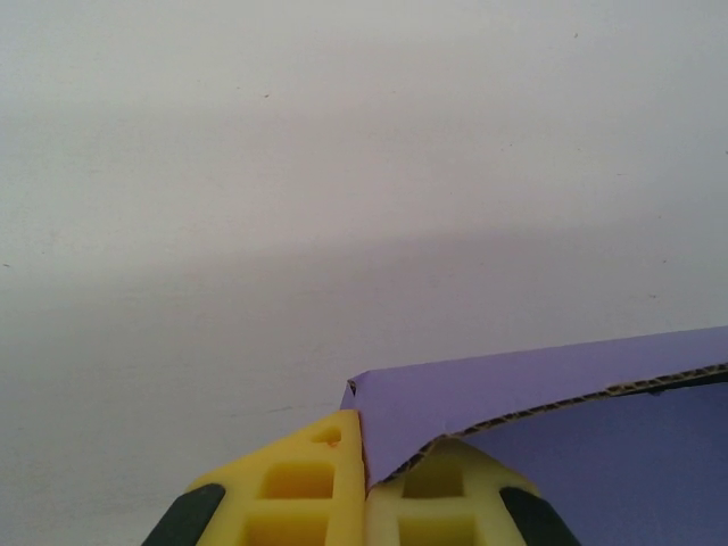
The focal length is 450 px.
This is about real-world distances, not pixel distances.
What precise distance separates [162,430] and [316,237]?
0.352 feet

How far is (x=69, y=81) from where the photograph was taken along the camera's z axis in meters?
0.227

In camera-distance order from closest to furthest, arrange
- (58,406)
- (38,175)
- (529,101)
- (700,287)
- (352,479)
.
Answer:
(352,479) < (58,406) < (38,175) < (700,287) < (529,101)

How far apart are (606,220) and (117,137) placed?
267 mm

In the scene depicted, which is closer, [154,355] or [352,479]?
[352,479]

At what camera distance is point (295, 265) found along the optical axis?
211 millimetres

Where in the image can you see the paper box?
(546, 388)

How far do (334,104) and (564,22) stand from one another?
19.1 cm

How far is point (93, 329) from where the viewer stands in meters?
0.185

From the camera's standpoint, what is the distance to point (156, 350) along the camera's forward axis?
0.611 ft

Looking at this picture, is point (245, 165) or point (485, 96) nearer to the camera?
point (245, 165)

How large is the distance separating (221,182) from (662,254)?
245 mm

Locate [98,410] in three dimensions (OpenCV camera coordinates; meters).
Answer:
(-0.103, 0.054, 0.174)

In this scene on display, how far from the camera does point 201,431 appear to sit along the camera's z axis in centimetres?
17.8

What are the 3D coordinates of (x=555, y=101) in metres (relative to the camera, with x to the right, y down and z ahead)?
(0.125, -0.109, 0.283)

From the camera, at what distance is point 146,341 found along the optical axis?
18.7 centimetres

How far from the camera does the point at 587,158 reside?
0.881 feet

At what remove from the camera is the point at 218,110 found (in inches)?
9.29
